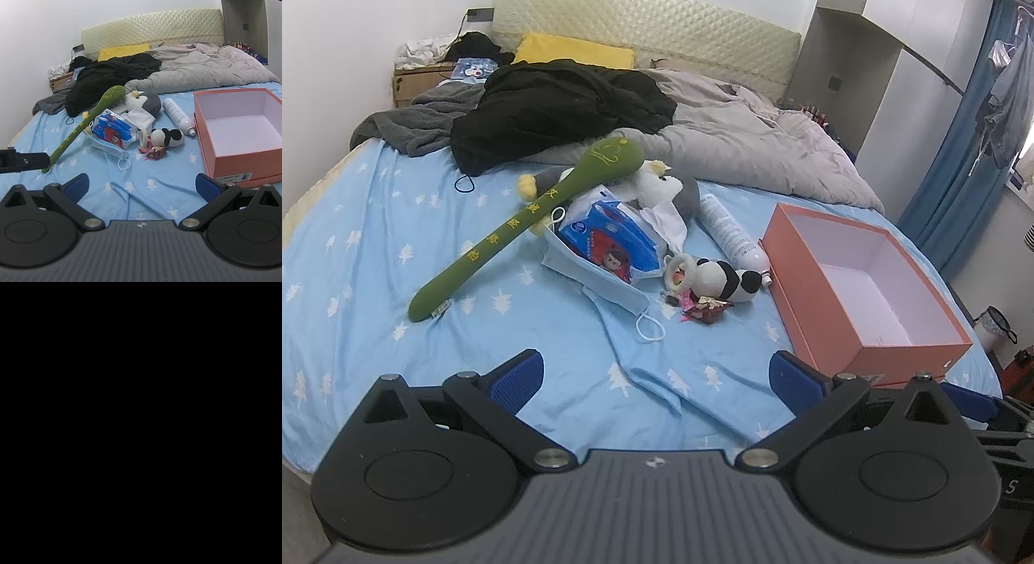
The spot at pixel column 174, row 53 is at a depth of 1.137 meters.
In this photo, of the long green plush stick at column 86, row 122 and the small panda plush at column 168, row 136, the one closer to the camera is the small panda plush.
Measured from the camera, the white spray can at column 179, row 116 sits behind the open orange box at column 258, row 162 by 0.287 meters.
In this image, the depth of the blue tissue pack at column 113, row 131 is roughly 0.558 meters.
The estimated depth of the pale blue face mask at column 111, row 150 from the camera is 0.531 meters.
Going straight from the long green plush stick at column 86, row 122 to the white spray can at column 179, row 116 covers 0.331 meters.
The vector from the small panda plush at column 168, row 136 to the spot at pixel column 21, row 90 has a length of 1.688 meters.
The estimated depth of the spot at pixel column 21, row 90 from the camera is 1.376 meters.
